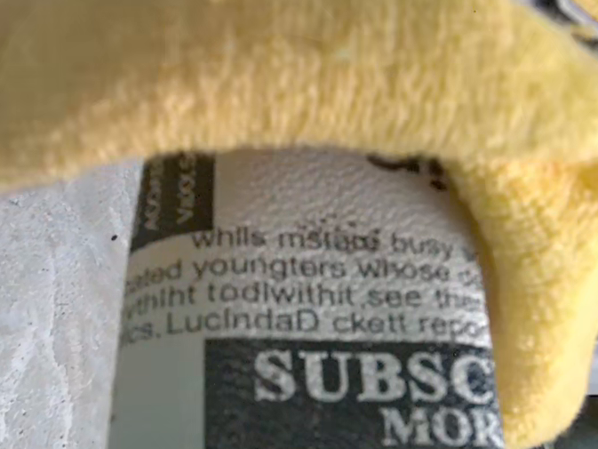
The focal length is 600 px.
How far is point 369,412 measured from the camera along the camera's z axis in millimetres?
79

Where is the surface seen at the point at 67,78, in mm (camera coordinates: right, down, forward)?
(-28, -16, 76)

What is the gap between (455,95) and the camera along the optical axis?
0.244 feet

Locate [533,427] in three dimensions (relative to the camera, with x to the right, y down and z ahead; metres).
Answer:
(0.042, 0.034, 0.101)

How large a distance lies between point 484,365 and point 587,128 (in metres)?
0.034

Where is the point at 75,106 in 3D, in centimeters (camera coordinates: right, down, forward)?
(-2.6, -1.2, 7.5)

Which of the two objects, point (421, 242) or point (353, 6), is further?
point (421, 242)

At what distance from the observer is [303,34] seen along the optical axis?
73mm

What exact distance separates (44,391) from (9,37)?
21.1 cm

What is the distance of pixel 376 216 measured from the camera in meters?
0.093

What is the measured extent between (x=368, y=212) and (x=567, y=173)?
0.093 feet

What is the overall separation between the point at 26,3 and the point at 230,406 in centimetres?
5.4

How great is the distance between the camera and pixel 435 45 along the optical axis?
73mm

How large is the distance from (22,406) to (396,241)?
0.699 feet

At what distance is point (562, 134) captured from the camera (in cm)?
7.6

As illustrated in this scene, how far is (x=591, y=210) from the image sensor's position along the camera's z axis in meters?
0.088

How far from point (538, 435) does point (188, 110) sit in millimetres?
79

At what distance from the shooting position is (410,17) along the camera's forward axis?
0.073 m

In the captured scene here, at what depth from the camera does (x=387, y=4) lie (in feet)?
0.237
